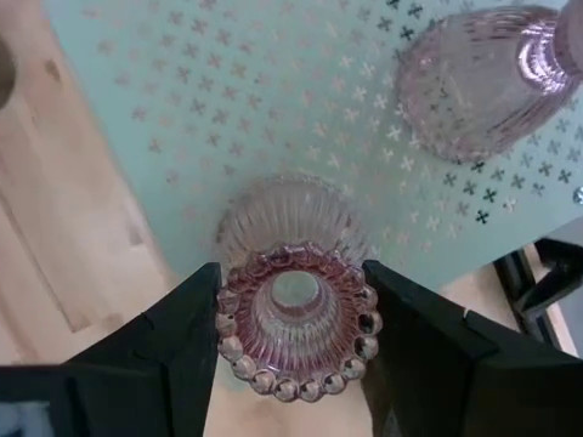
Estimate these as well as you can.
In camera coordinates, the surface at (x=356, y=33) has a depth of 190mm.
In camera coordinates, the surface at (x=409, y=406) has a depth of 84mm.
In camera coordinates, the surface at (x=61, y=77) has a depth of 302mm.
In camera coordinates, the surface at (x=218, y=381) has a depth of 351mm.
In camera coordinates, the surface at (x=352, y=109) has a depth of 193mm.
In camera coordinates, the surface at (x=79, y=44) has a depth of 167mm.
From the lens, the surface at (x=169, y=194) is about 180mm away.
